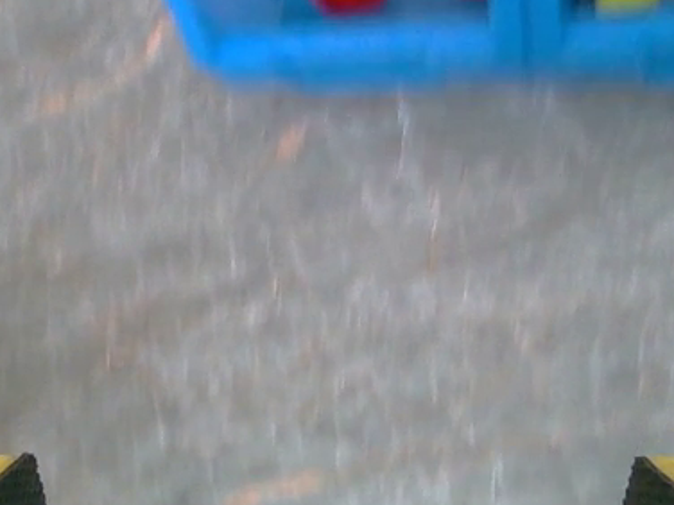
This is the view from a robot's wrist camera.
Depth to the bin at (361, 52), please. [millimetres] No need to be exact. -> ~295 millimeters
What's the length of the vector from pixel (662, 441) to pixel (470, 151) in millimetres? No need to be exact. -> ~148 millimeters
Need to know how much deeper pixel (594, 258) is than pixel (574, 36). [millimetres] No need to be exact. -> ~41 millimeters
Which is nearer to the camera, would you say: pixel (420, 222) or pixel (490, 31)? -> pixel (490, 31)
